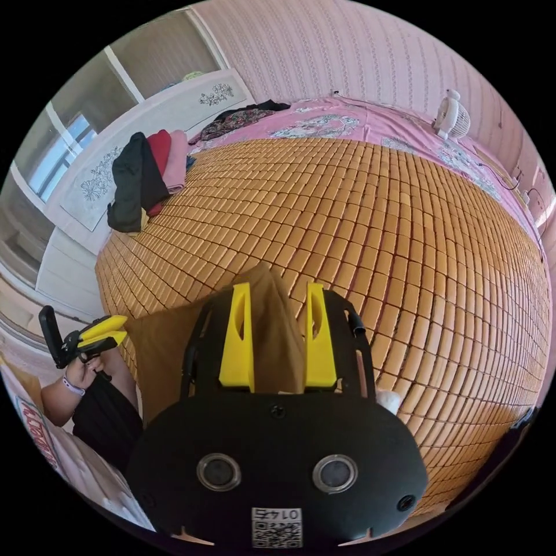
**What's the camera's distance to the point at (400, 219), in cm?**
Roughly 21.4 centimetres

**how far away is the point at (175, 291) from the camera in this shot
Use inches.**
Roughly 10.5 inches

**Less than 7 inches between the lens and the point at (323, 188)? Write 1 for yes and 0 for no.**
0

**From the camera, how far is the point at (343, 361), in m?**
Roughly 0.064 metres

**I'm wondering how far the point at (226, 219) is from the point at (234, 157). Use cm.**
Roughly 32.5 centimetres

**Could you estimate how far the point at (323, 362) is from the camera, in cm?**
Roughly 6.4 centimetres

